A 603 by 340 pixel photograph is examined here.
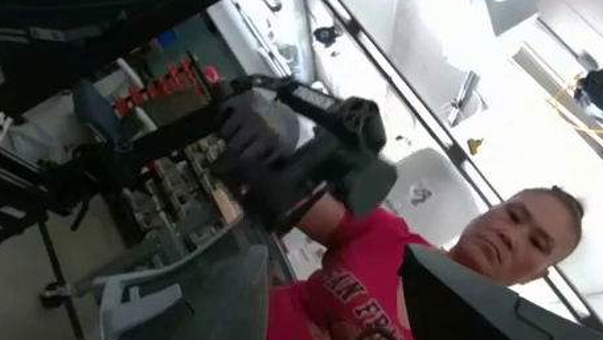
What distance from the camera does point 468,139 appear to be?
8.957ft

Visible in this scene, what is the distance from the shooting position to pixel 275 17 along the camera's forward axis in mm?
5157

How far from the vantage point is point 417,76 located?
12.017 ft

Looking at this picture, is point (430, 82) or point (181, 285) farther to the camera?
point (430, 82)

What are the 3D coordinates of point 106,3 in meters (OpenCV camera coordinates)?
(-0.241, -0.205, 0.530)

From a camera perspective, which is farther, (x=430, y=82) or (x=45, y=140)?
(x=430, y=82)

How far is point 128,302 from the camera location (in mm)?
1483

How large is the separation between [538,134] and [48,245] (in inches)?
110.46

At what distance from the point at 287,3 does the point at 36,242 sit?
154.65 inches

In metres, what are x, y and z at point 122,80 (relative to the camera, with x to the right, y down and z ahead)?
(-1.438, -0.719, 3.432)

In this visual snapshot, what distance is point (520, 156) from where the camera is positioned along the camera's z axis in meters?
2.63

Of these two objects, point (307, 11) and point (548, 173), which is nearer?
point (548, 173)

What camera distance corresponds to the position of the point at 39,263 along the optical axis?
79.34 inches

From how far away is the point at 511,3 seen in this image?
233.5 centimetres

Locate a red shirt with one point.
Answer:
(364, 298)

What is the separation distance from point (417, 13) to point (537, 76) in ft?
3.63

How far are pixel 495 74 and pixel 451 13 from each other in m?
0.54

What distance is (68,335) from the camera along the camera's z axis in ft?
6.30
